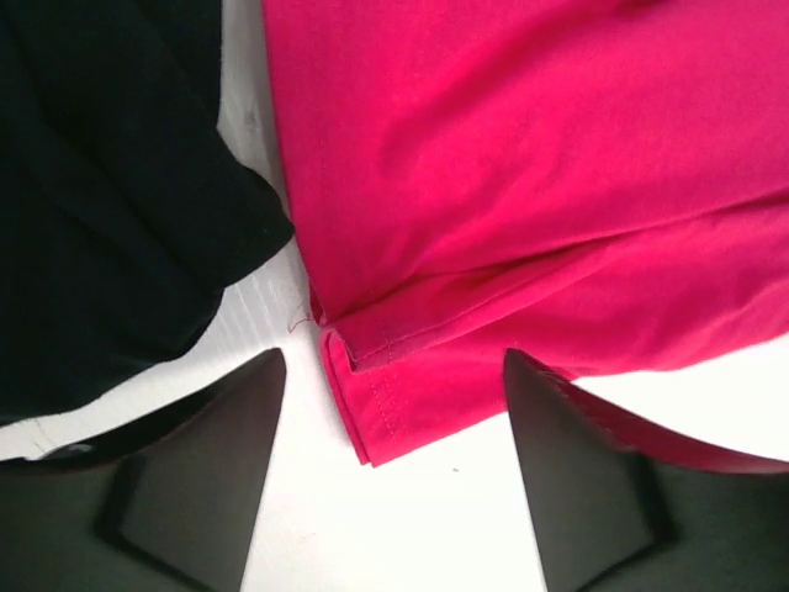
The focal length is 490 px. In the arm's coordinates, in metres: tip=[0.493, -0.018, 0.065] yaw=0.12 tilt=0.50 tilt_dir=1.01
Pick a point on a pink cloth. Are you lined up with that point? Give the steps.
Pink cloth: pixel (549, 179)
Spot straight below the gripper: (365, 312)
Offset right in the image ≈ 0.080 m
Offset up in the image ≈ 0.039 m
Image right, in the arm's axes = (cos(yaw), sin(yaw)) = (cos(0.12), sin(0.12)) = (0.993, 0.120)
Image up, in the arm's axes = (-sin(yaw), cos(yaw)) = (-0.120, 0.993)
Move = offset right * image right + offset up * image up = 0.080 * (0.993, 0.120) + 0.039 * (-0.120, 0.993) = (0.075, 0.048) m
Goal = tip + move = (0.493, -0.018) + (0.075, 0.048) = (0.568, 0.030) m
Distance to move = sqrt(0.075^2 + 0.048^2) = 0.089 m
Lined up (within 0.02 m)? 0.089 >= 0.02, so no
